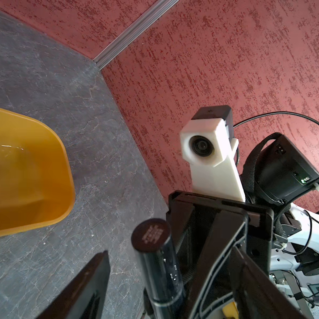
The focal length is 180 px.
How much lateral travel brings the tool tip in line with the dark round end cap seen at [150, 235], in mm? Return JSON. Positive means right. Answer: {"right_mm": -9}
In this camera frame, is the dark round end cap seen at [150, 235] above or below where the gripper is pointing, i.e. should it move up or down? Return JSON. Answer: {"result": "up"}
